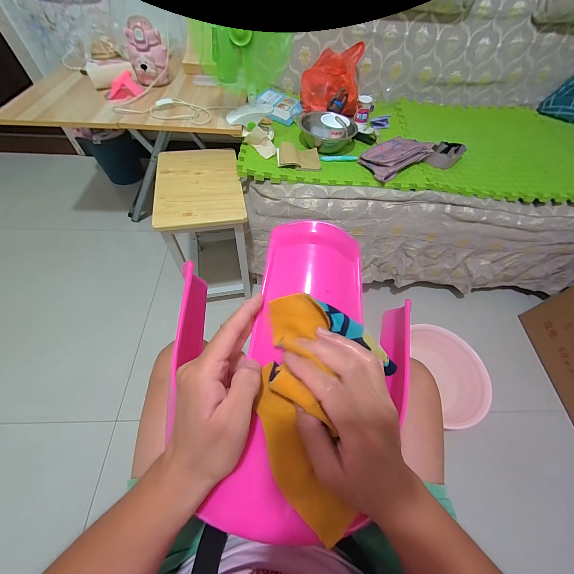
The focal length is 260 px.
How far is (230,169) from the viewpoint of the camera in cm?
77.2

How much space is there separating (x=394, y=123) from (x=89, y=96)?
1.152m

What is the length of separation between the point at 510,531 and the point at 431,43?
192.1cm

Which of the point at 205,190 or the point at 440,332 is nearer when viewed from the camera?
the point at 205,190

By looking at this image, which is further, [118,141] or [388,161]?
[118,141]

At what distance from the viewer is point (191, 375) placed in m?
0.177

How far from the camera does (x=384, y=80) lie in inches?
42.10

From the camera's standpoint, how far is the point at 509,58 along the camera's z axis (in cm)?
107.1

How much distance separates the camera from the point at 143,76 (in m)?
0.866

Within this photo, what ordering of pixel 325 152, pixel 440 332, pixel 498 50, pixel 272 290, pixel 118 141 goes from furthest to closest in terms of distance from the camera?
pixel 118 141
pixel 498 50
pixel 440 332
pixel 325 152
pixel 272 290

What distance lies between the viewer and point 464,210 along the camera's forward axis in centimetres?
78.0

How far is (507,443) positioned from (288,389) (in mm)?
1334

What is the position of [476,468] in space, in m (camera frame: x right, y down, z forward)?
(0.807, 0.772, 1.089)

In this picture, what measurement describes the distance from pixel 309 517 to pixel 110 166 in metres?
1.687

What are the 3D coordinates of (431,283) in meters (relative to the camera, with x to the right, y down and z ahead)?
(0.615, -0.016, 1.091)

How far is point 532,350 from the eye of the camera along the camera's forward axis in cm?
102.6

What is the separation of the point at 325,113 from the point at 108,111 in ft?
2.199

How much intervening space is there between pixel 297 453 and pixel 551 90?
1.859 metres

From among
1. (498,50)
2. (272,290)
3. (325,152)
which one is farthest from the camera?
(498,50)

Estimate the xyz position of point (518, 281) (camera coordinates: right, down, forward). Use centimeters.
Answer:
(99.2, -2.2, 109.4)

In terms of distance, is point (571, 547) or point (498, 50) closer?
point (571, 547)

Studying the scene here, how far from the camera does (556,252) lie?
93.2cm

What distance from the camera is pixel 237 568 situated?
0.277 meters
